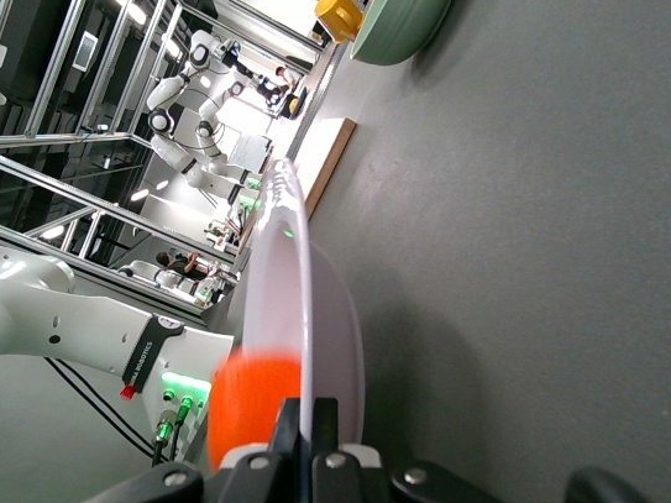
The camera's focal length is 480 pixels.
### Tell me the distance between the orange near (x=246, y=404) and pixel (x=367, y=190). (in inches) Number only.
10.7

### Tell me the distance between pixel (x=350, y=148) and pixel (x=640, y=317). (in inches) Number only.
19.3

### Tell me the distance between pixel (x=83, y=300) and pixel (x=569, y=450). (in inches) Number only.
29.4

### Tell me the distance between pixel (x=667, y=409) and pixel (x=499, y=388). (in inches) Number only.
2.2

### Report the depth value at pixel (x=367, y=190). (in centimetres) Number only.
42.2

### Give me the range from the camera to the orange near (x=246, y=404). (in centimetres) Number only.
18.2

